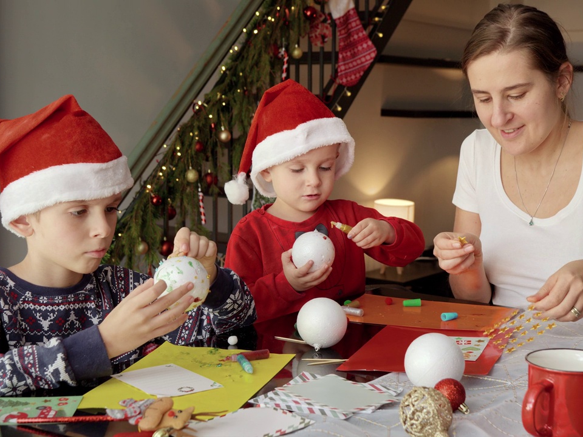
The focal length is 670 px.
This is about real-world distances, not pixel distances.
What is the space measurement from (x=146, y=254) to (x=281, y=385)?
7.46 feet

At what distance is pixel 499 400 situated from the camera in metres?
0.99

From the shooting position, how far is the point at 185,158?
3.19 metres

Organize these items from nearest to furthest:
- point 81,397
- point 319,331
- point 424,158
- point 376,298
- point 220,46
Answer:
point 81,397
point 319,331
point 376,298
point 220,46
point 424,158

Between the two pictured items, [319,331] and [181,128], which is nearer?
[319,331]

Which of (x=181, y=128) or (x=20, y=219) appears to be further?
(x=181, y=128)

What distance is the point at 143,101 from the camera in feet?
13.1

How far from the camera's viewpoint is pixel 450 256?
1.52 m

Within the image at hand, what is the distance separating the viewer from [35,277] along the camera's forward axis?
54.3 inches

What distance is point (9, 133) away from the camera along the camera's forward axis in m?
1.30

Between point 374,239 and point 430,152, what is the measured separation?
348cm

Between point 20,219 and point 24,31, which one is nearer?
point 20,219

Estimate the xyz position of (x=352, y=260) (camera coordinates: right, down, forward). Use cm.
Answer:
(17, 12, 188)

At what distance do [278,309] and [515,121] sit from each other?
744 millimetres

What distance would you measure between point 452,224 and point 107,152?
4.27 metres

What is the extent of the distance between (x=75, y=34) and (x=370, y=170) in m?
2.00

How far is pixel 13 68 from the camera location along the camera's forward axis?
3411mm

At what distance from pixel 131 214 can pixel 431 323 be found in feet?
7.07

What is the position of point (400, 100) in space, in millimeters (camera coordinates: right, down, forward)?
(778, -843, 4729)

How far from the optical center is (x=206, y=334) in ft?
4.76

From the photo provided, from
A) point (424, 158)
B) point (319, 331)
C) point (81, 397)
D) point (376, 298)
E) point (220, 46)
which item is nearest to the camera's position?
point (81, 397)

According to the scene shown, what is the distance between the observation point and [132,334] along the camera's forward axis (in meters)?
1.12

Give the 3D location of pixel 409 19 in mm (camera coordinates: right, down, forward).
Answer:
(823, -1392, 4637)
